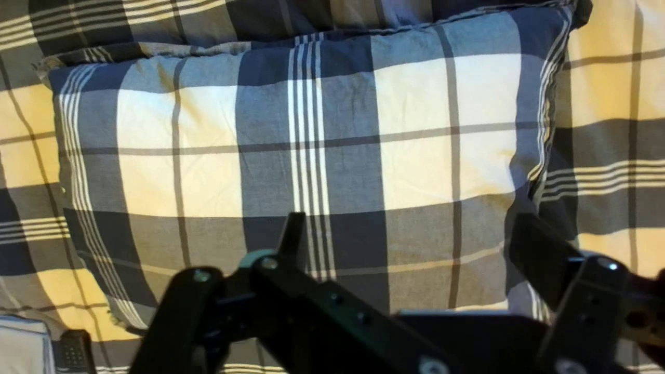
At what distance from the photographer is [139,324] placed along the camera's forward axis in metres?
0.564

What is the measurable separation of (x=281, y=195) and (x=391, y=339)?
0.352 meters

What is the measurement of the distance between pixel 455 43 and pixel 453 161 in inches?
4.90

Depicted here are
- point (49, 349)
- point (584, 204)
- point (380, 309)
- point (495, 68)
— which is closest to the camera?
point (495, 68)

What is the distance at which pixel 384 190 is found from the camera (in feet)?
1.342

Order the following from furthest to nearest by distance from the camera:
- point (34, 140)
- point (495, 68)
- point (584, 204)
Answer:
point (34, 140) > point (584, 204) > point (495, 68)

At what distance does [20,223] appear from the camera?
0.688m

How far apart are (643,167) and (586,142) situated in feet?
0.277

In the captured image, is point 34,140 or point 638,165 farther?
point 34,140

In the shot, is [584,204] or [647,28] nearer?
[647,28]

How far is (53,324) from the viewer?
752mm

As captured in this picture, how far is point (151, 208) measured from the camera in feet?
1.509

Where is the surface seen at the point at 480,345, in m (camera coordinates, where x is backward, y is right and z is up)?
(-0.085, 0.033, -0.035)

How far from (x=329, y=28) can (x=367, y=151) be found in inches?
7.84

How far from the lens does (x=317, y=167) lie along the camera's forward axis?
1.350 ft

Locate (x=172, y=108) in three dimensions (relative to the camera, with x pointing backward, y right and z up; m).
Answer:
(-0.446, -0.190, 0.093)

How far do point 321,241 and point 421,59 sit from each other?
0.223 meters

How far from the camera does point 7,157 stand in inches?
25.89

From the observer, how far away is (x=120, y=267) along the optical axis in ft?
1.688

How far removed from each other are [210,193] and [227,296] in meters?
0.346

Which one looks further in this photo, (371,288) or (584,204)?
(584,204)

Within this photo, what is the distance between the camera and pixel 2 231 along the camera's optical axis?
2.285 feet

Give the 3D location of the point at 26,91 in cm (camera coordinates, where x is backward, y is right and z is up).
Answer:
(-61.4, -49.6, 15.7)
